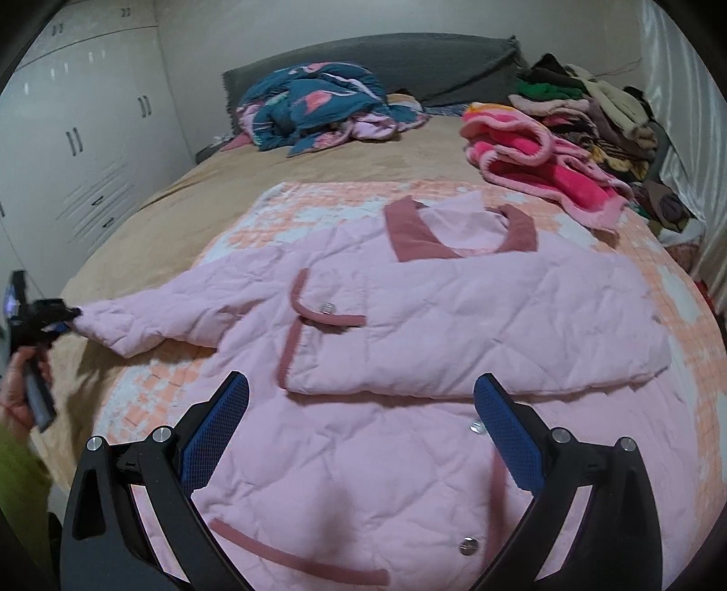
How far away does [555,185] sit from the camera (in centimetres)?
51.4

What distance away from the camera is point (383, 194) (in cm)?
56.0

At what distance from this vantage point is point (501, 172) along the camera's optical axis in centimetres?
58.1

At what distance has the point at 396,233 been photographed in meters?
0.374

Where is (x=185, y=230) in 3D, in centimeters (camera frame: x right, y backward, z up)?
(-47.4, -62.8, 18.2)

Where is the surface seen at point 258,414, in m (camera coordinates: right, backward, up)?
(-0.091, -0.218, -0.102)

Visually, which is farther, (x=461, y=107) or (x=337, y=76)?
(x=461, y=107)

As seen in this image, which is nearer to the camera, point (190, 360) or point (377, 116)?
point (190, 360)

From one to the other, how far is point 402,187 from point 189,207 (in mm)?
703

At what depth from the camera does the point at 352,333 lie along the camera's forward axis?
245 millimetres

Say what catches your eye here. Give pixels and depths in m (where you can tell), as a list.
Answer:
- pale pink quilted jacket (409, 309): 0.250 m
- pink fleece (545, 168): 0.518 m
- teal patterned quilt (318, 100): 0.926 m
- pink-and-white checked blanket (318, 205): 0.562 m
- grey headboard (409, 55)

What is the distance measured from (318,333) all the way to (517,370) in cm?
17.6

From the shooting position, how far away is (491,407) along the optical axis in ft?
0.304

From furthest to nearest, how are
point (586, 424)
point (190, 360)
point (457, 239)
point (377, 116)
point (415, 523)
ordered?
1. point (377, 116)
2. point (457, 239)
3. point (190, 360)
4. point (586, 424)
5. point (415, 523)

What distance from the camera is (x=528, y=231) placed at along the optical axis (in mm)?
350

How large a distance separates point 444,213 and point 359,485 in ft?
1.269

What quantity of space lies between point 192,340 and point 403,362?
248 mm

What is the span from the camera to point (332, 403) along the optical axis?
0.221 metres
